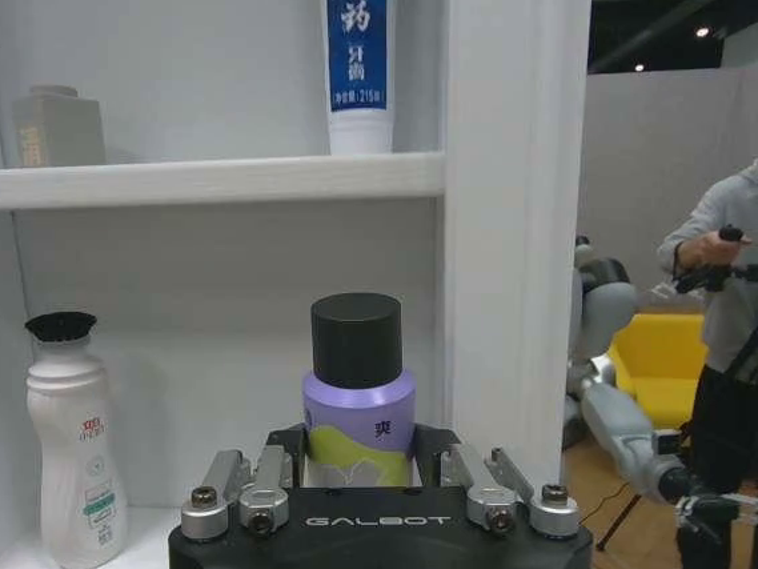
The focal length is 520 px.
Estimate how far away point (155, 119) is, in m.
0.301
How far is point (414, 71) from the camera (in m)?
0.280
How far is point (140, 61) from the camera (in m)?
0.293
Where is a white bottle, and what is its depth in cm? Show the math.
Position in the image: (84, 504)
Opposite edges: (61, 311), (89, 568)
Size in pixels = sqrt((89 - 61)^2 + (568 - 311)^2) = 259 px
Physical size: about 14.9 cm
Depth = focal length * physical size / size in pixels = 520 * 14.9 / 259 = 29.9 cm
